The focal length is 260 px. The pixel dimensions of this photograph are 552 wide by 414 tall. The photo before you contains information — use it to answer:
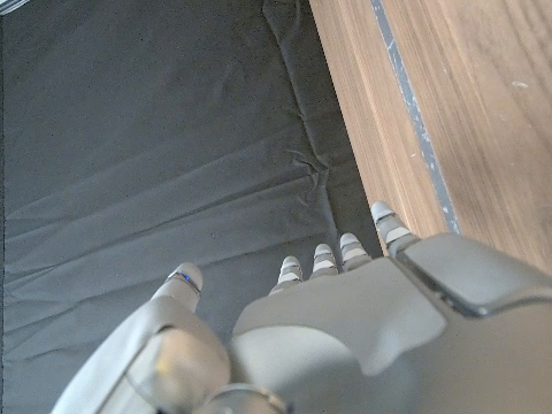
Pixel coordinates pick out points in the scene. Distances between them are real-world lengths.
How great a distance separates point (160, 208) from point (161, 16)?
17.98 inches

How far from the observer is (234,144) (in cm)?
54.8

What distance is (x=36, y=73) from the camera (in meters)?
0.708

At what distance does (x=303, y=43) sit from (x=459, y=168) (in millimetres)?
484

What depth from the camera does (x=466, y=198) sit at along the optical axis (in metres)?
0.190

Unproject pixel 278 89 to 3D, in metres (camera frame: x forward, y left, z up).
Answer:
(0.553, -0.007, 0.231)

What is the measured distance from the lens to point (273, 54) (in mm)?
572

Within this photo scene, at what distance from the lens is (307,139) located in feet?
1.695

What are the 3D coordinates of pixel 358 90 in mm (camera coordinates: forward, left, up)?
(378, -121, 157)

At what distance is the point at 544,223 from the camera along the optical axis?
0.432 ft

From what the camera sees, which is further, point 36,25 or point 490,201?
point 36,25

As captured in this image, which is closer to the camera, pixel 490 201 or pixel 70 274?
pixel 490 201

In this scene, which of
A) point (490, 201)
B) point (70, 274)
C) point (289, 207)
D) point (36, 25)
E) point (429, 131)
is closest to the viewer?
point (490, 201)

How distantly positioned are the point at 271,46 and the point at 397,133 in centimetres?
41.4

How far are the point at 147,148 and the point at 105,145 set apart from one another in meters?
0.115

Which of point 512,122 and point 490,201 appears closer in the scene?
point 512,122

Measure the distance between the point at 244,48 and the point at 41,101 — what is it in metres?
0.548

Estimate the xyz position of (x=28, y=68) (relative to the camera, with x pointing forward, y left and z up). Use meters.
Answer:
(0.717, 0.670, 0.344)

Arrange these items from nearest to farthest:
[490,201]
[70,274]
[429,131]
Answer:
[490,201] < [429,131] < [70,274]

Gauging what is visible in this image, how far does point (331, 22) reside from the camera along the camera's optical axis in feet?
1.397

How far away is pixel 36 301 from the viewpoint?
56.0 centimetres

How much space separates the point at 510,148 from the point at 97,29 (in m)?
0.909

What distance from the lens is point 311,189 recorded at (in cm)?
49.7
